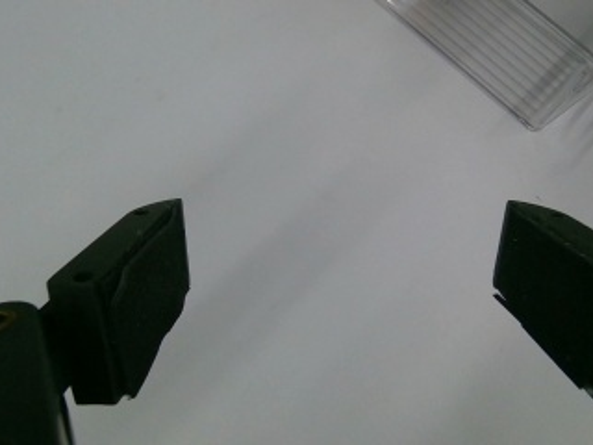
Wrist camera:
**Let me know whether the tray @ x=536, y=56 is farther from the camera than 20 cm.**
yes

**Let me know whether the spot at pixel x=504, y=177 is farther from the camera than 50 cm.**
no

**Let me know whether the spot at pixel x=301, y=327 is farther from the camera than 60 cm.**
no

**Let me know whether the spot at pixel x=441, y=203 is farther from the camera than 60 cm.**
no

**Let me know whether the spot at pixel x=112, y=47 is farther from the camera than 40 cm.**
no

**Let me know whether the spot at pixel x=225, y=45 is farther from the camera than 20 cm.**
yes

